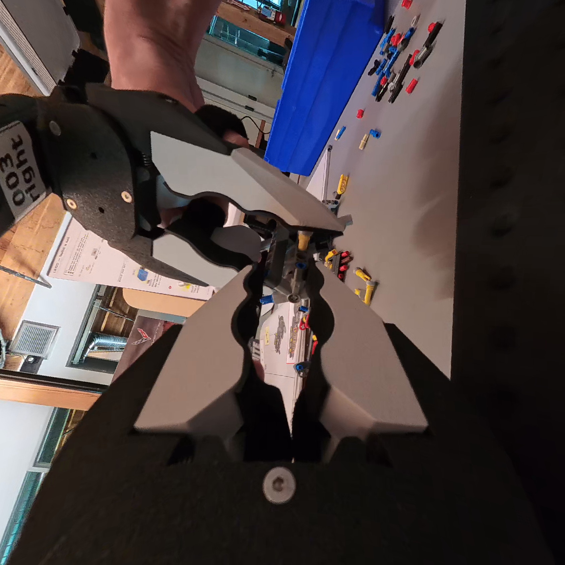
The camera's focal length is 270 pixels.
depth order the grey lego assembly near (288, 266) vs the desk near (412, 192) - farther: the desk
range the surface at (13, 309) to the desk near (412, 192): 179.8 inches
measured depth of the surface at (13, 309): 129.5 inches
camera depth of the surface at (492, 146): 4.8 inches
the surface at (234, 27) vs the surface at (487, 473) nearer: the surface at (487, 473)
